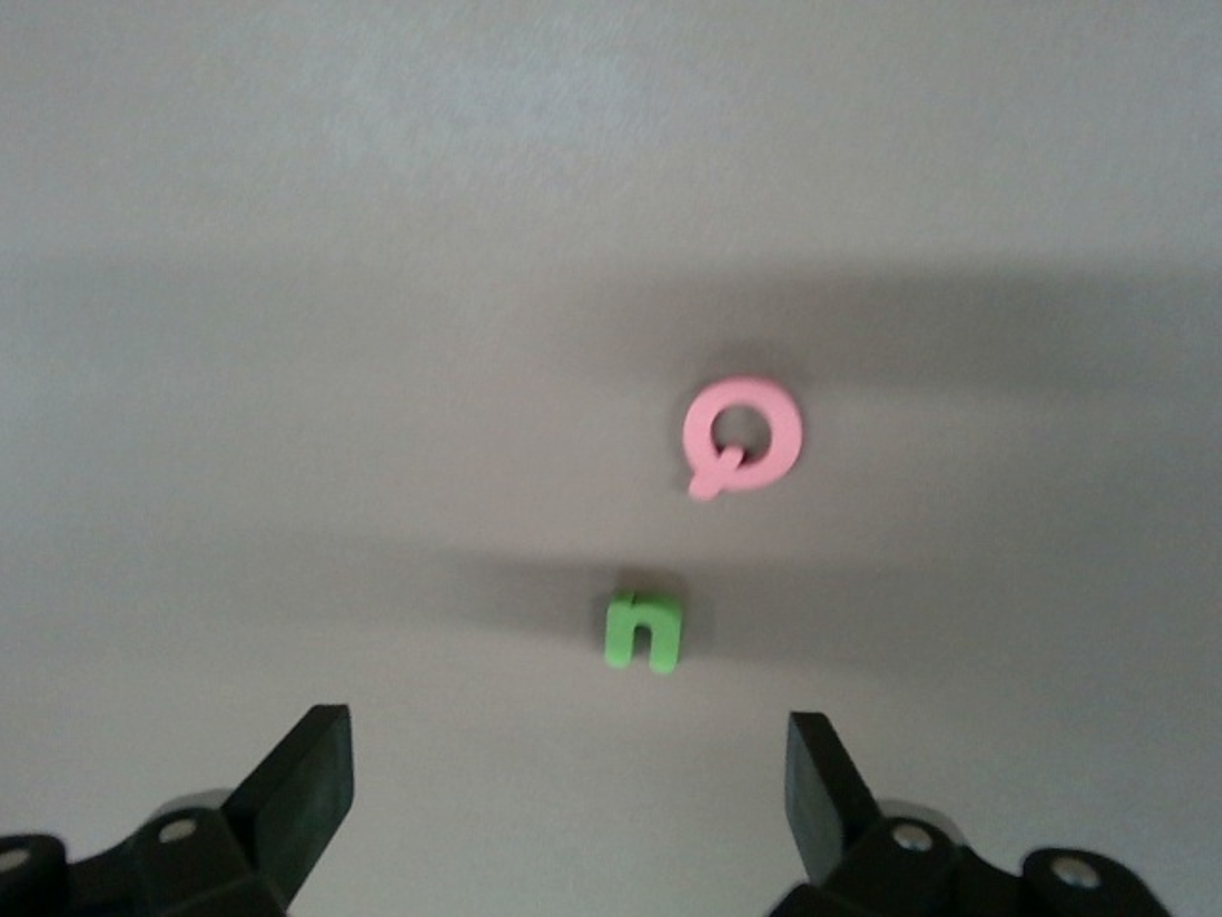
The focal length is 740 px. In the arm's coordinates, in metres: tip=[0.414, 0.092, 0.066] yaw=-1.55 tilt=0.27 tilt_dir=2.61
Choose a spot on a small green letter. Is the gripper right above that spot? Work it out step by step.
Small green letter: pixel (655, 612)
Going straight down, the gripper lands at: (617, 591)
Error right in the image ≈ 0.013 m
Error up in the image ≈ -0.004 m
Image right, in the arm's axes = (cos(yaw), sin(yaw)) = (cos(-1.55), sin(-1.55)) = (0.021, -1.000)
Image up, in the arm's axes = (-sin(yaw), cos(yaw)) = (1.000, 0.021)
Move = error right × image right + error up × image up = 0.013 × (0.021, -1.000) + (-0.004) × (1.000, 0.021) = (-0.004, -0.013) m
Target = tip + move = (0.414, 0.092) + (-0.004, -0.013) = (0.410, 0.079) m
Distance to move = √((-0.004)² + (-0.013)²) = 0.014 m
Lined up (within 0.02 m)? 0.014 < 0.02, so yes
